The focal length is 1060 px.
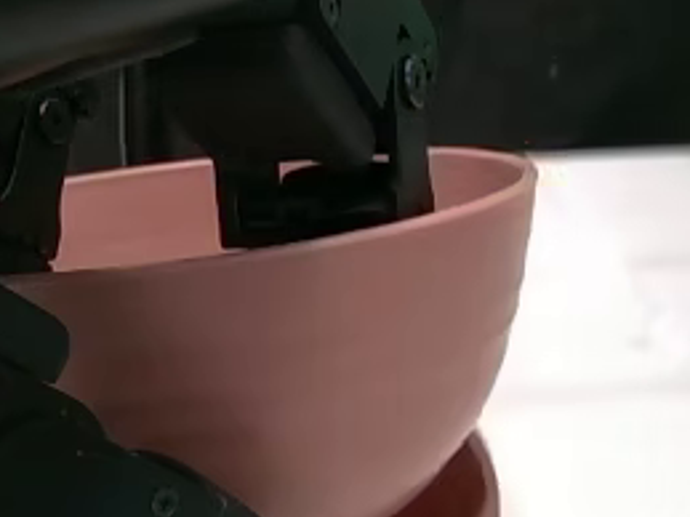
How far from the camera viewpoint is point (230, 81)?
4.86 inches

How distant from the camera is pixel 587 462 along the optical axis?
329mm

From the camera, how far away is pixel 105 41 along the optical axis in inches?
3.19

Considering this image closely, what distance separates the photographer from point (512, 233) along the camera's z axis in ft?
0.510

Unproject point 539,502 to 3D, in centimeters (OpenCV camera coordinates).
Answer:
(5.6, 7.1, 31.1)

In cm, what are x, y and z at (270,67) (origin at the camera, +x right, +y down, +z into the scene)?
(-0.9, -2.2, 12.2)

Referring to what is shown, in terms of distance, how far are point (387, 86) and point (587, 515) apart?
20.3 centimetres

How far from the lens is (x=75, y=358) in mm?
119

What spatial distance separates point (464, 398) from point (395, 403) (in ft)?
0.057

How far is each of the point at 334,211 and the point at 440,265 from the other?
17 millimetres

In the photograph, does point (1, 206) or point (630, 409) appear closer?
point (1, 206)

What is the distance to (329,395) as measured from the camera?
0.433 feet

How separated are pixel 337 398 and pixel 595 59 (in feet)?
2.157

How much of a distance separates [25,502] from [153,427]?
0.030 metres

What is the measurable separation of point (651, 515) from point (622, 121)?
1.656ft

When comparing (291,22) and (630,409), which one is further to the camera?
(630,409)

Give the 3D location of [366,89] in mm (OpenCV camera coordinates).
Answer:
(2, -21, 132)

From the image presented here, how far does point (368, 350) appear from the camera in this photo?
0.133 meters

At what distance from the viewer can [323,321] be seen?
0.418 ft

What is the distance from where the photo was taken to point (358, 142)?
13.6 cm
